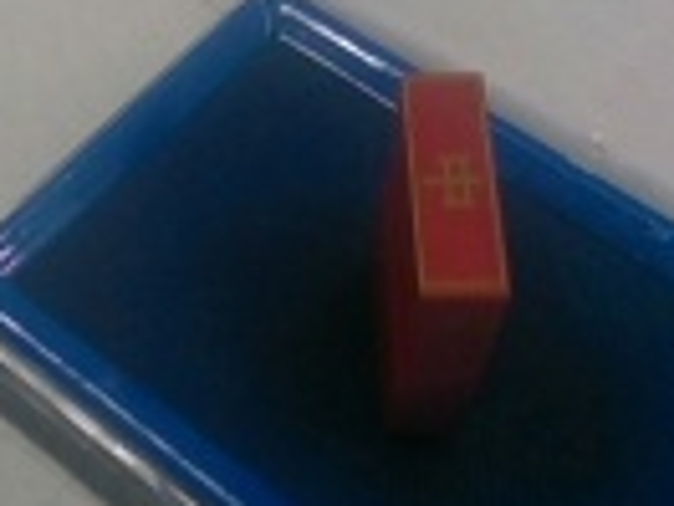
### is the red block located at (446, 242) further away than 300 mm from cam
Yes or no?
No.

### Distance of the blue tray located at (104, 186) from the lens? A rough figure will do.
180 mm.

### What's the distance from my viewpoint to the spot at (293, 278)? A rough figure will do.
174 mm.

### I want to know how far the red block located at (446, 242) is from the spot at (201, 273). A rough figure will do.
57 mm.

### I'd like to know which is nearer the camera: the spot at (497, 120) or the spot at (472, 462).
The spot at (472, 462).

